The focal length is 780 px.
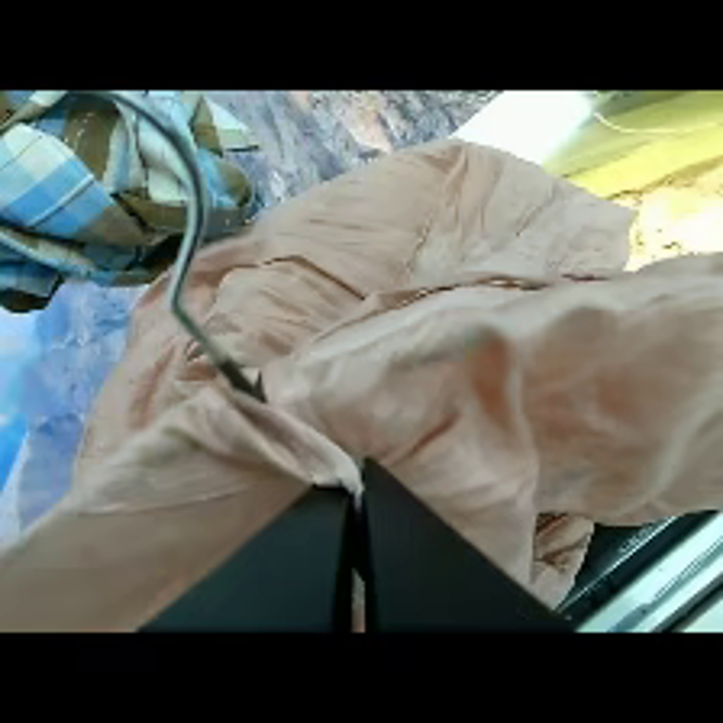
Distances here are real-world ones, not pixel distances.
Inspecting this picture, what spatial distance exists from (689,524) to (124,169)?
1.578ft

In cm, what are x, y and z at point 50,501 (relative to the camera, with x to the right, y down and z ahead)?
(-24.2, 10.8, 65.2)

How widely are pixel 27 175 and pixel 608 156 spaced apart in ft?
1.44

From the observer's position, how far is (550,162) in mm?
609

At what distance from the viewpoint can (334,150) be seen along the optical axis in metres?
0.66

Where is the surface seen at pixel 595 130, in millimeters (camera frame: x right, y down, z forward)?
(202, -191, 607)

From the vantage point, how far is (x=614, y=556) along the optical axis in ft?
1.81

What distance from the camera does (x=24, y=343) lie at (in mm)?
684

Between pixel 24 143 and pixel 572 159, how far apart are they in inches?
16.28

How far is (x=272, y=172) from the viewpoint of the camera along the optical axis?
2.180 ft

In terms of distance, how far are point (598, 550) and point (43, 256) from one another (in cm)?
46.1

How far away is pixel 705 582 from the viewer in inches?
21.22

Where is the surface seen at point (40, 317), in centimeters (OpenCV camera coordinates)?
(-26.3, -5.0, 68.5)

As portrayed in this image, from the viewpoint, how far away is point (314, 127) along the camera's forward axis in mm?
663

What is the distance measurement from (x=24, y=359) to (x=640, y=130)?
21.51 inches

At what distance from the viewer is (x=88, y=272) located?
0.60 m

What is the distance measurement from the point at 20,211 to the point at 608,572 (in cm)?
49.9

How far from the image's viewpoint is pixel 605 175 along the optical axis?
1.963ft
